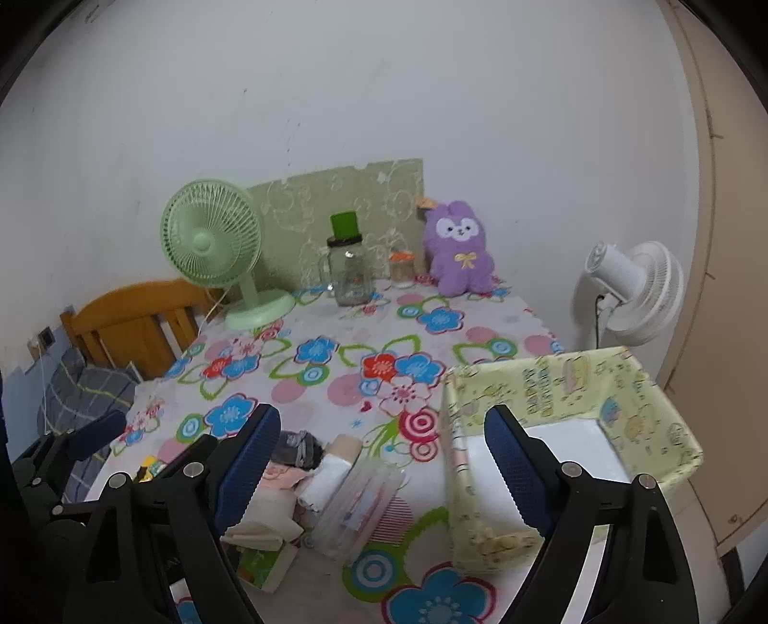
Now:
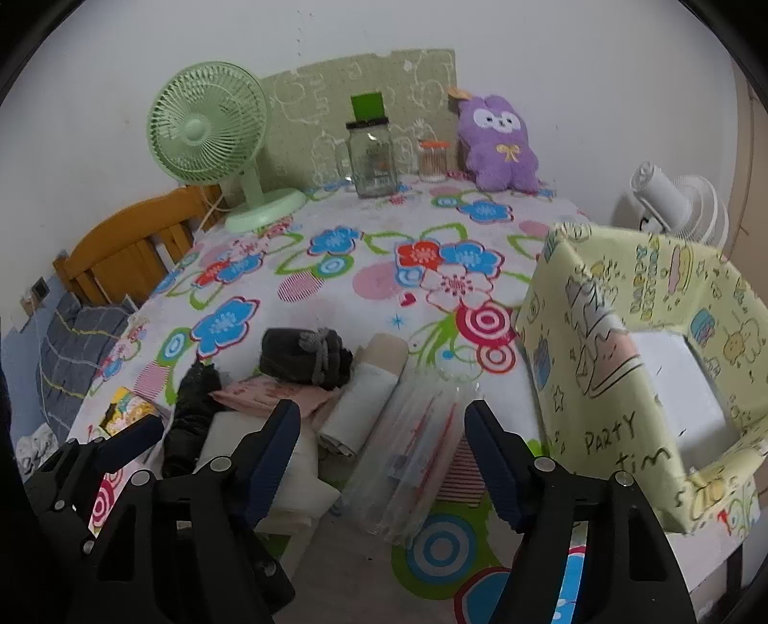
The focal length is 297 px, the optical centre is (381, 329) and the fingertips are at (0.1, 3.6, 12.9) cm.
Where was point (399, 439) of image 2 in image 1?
[347, 502]
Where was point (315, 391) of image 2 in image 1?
[297, 471]
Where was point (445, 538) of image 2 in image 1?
[377, 564]
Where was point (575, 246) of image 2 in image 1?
[465, 380]
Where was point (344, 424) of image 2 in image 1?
[315, 493]
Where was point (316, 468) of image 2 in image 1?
[291, 513]
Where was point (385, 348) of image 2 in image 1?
[345, 444]
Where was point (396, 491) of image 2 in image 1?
[343, 532]
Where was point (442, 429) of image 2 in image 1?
[375, 497]
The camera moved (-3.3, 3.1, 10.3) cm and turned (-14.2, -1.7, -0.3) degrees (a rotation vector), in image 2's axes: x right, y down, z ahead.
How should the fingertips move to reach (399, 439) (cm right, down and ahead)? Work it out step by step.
In image 1: (347, 502)
Lens distortion: too large to triangulate
Estimated depth: about 16.0 cm
Right of the camera: about 1.0 cm
Down from the camera: about 6.2 cm
Offset = (right, down, depth) - fingertips = (1.0, 6.2, 16.0) - (0.1, 3.6, 12.9) = (0.9, 2.6, 3.1) cm
Would the fingertips close on that exact spot? no
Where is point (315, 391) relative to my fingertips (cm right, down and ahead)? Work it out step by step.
In image 1: (297, 471)
Lens distortion: too large to triangulate
Estimated depth: about 18.2 cm
Right of the camera: about -4.2 cm
Down from the camera: about 4.0 cm
Offset = (right, down, depth) - fingertips = (-4.2, 4.0, 18.2) - (0.1, 3.6, 12.9) = (-4.3, 0.4, 5.3) cm
Would the fingertips close on that exact spot? no
